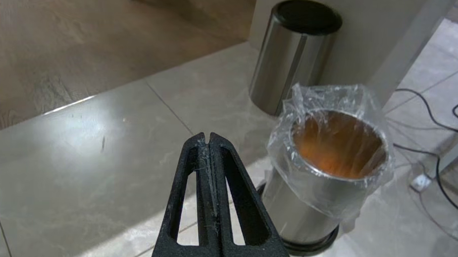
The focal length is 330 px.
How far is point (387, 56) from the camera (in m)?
0.934
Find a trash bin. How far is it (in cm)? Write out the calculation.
Pixel: (305, 21)
Edge pixels: (266, 112), (313, 1)
Size in pixels = √((313 − 266)² + (112 − 1)²) = 121 px
Physical size ≈ 36.4 cm
Distance = focal length × physical size ÷ size in pixels = 330 × 36.4 ÷ 121 = 99.3 cm
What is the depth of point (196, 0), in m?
1.681
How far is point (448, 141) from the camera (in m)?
1.083
